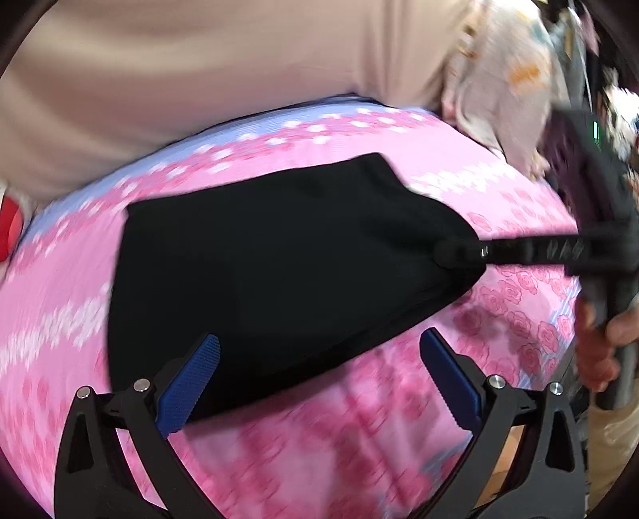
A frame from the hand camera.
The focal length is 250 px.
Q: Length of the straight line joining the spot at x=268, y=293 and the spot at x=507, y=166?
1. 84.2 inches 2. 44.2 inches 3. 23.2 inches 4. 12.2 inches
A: 3. 23.2 inches
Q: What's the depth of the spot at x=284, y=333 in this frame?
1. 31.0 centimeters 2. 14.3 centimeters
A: 2. 14.3 centimeters
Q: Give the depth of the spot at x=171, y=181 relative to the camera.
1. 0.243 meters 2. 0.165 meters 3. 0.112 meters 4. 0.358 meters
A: 4. 0.358 meters
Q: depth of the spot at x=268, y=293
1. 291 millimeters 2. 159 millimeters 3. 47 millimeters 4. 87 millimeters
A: 2. 159 millimeters
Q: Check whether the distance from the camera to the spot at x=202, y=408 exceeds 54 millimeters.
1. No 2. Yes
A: 2. Yes
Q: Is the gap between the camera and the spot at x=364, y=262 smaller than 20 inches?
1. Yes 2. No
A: 1. Yes
